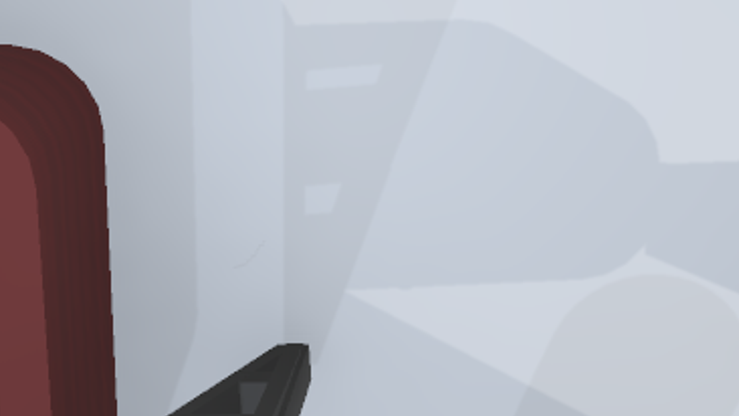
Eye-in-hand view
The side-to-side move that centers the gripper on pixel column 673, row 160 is 0.011 m to the right.
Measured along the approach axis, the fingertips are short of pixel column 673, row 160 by 0.005 m.
